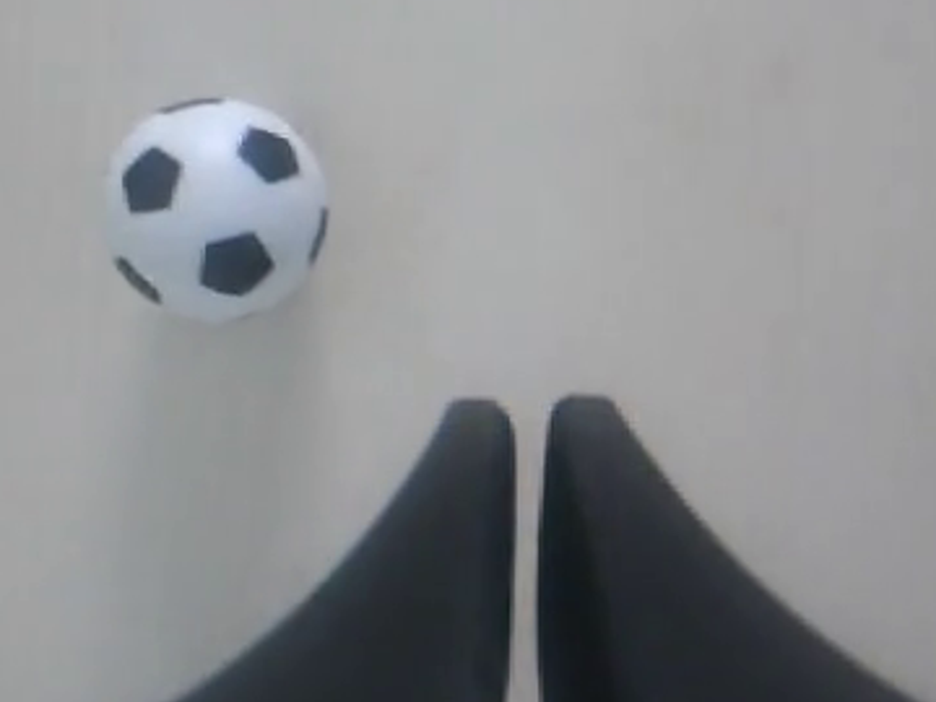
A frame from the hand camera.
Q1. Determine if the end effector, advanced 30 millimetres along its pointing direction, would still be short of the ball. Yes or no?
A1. Yes.

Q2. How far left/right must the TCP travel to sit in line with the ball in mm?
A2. 47 to the left

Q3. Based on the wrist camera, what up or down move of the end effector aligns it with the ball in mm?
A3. 6 up

